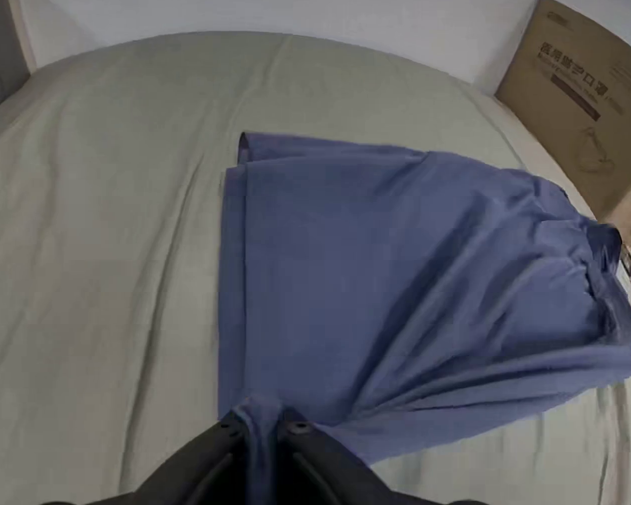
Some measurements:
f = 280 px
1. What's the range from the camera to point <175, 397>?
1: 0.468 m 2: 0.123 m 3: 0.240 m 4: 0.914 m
2
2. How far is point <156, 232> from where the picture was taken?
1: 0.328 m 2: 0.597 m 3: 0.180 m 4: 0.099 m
3
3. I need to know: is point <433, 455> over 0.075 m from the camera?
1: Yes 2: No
1
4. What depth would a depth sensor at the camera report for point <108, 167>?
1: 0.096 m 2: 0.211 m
2
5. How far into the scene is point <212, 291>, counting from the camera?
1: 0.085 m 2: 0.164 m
2
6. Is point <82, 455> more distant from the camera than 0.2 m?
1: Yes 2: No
2
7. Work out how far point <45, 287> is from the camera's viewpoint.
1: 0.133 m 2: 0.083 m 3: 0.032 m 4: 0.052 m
1
